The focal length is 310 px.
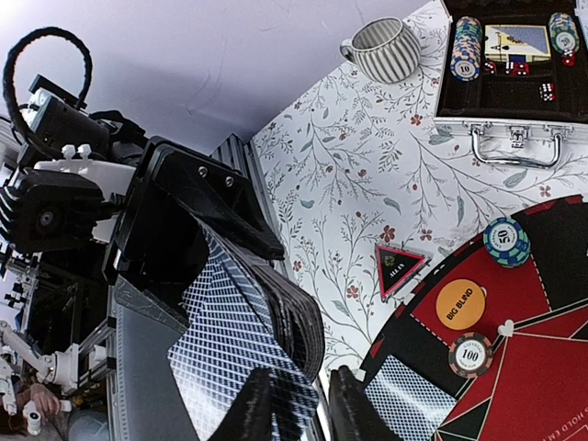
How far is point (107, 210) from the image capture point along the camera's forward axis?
6.17 inches

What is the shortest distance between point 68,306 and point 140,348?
129.10 inches

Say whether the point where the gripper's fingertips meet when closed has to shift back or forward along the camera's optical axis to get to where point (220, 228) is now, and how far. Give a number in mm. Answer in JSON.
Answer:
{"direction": "forward", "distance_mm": 50}

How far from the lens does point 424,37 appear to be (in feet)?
1.423

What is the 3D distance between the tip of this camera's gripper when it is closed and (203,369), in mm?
45

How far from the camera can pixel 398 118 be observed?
40.1 cm

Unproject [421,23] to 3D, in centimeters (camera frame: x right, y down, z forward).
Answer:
(22.4, -34.8, 45.2)

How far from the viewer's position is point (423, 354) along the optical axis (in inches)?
10.45

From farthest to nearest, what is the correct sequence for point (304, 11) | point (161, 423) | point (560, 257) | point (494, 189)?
point (304, 11) → point (161, 423) → point (494, 189) → point (560, 257)

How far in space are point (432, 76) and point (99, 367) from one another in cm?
93.3

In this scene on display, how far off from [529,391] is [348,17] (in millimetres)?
646

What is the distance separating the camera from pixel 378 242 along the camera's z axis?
35.0 centimetres

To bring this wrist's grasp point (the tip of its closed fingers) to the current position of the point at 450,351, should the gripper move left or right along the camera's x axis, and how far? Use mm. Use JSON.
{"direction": "right", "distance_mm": 133}

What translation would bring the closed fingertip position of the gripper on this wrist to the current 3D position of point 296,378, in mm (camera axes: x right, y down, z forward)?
(-1, -7, -12)

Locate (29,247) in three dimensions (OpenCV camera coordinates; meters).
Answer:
(-0.119, 0.013, 0.105)

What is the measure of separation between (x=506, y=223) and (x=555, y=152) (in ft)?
0.318

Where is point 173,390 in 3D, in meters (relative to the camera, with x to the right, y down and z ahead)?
(-0.211, 0.297, 0.458)

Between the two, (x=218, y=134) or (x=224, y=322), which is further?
(x=218, y=134)

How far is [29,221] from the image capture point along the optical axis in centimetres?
10.1

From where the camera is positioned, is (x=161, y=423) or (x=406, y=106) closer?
(x=406, y=106)

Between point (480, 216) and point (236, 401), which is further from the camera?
point (480, 216)

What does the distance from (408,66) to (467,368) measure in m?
0.383

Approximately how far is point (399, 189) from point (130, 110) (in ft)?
1.779

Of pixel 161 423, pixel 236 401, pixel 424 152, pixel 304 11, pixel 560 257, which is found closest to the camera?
pixel 236 401

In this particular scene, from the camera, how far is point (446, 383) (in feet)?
0.784

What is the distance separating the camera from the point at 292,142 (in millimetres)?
524

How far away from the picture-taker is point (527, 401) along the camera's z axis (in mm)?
185
